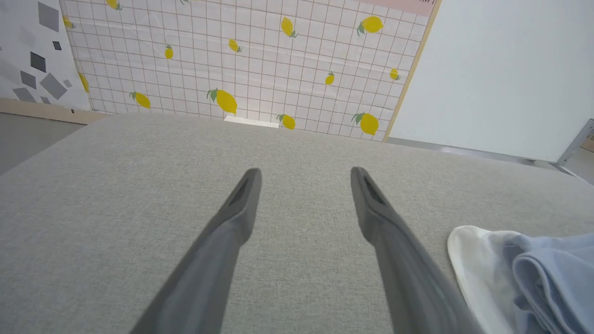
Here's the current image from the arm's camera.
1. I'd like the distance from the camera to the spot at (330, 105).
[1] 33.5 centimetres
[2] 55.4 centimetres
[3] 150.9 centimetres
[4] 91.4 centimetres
[4] 91.4 centimetres
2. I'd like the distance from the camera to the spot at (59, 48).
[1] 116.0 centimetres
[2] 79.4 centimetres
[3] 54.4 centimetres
[2] 79.4 centimetres
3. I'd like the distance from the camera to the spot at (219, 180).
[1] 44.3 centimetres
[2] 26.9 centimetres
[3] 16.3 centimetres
[2] 26.9 centimetres
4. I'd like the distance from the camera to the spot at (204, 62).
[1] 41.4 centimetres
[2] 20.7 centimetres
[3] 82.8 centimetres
[3] 82.8 centimetres
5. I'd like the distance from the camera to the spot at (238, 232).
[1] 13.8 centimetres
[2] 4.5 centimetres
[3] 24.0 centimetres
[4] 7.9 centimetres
[4] 7.9 centimetres
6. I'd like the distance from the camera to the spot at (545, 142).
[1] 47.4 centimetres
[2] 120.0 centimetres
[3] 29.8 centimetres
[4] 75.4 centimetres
[2] 120.0 centimetres
